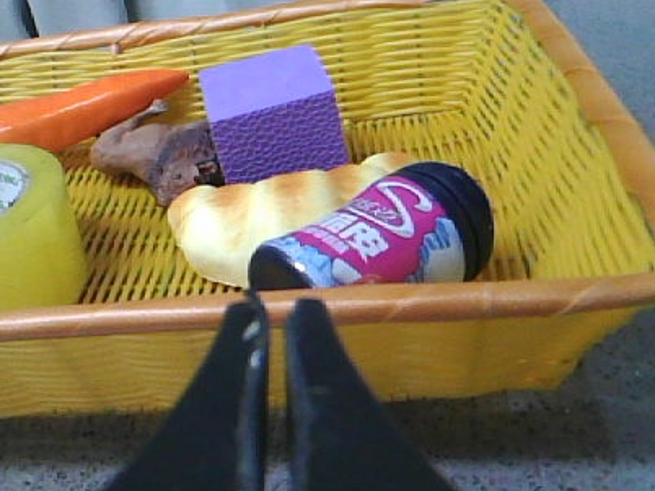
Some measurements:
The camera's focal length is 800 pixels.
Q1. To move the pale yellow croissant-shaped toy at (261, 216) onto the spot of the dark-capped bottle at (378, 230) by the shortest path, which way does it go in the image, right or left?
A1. Right

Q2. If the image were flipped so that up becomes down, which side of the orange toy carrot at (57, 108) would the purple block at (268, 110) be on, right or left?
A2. Right

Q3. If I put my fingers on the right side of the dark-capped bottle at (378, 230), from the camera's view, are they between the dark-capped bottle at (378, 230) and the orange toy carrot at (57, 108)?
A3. No

